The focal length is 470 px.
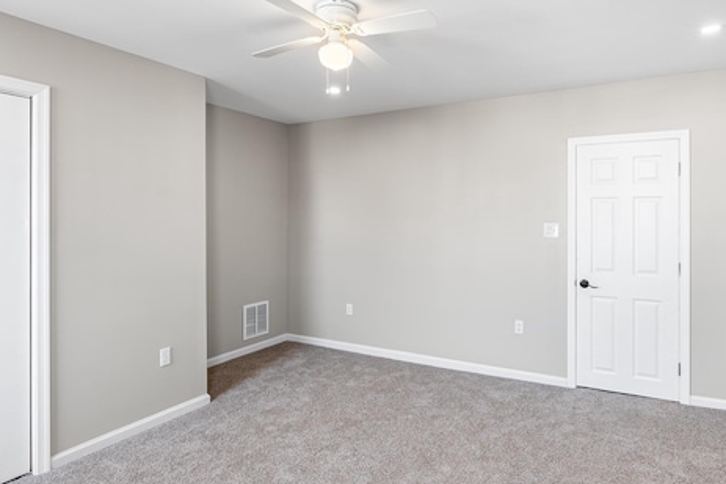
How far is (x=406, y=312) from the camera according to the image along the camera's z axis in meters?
4.72

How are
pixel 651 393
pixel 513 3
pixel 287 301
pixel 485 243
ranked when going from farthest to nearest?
pixel 287 301, pixel 485 243, pixel 651 393, pixel 513 3

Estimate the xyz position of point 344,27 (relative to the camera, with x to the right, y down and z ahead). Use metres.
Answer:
(-0.09, -1.09, 2.37)

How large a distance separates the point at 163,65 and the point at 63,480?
2663 mm

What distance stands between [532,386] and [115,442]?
3146mm

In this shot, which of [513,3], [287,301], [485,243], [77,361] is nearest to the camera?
[513,3]

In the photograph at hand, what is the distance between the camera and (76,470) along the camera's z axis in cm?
279

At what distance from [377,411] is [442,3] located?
2.76 meters

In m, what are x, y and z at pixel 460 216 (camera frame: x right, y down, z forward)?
(0.93, -0.24, 4.38)

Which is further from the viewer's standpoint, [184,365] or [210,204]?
[210,204]

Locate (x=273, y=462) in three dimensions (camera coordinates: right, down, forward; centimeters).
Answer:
(-52, 130, 281)

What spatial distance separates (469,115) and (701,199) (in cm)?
200

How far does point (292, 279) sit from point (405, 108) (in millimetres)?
2326

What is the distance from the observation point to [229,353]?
4.81 metres

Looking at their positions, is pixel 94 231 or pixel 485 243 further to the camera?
pixel 485 243

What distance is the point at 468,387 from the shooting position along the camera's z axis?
396cm

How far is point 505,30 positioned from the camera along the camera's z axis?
267cm

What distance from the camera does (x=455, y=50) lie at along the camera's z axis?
3.00 m

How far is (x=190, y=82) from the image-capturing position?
3.57 metres

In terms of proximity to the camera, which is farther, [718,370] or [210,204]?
[210,204]

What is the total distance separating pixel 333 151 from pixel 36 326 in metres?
3.19

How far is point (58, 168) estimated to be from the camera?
9.31 feet

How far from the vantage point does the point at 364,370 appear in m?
4.45
